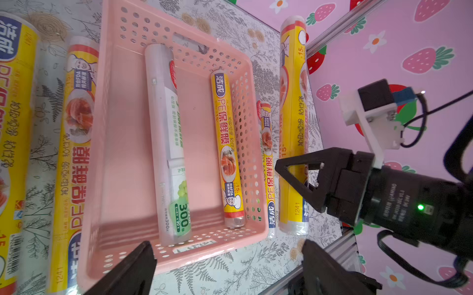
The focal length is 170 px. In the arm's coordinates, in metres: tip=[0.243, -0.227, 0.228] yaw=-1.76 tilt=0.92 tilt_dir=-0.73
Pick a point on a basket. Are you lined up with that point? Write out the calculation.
Basket: at (120, 217)
Going straight down, the gripper lands at: (161, 221)
Gap right in the image ~ -0.050 m
Gap up in the image ~ 0.006 m
Image right, in the arm's axes = (cos(yaw), sin(yaw)) = (cos(-1.76), sin(-1.76)) = (-0.188, -0.982)
Image up, in the arm's axes = (-sin(yaw), cos(yaw)) = (0.982, -0.188)
Move = gap right * image right + gap up * image up = -0.050 * (-0.188, -0.982) + 0.006 * (0.982, -0.188) = (0.015, 0.048) m
Goal = tip + move = (0.243, -0.227) + (0.015, 0.048) = (0.258, -0.179) m
Distance to move = sqrt(0.015**2 + 0.048**2) = 0.050 m
Lined up (within 0.02 m)? 0.050 >= 0.02, so no
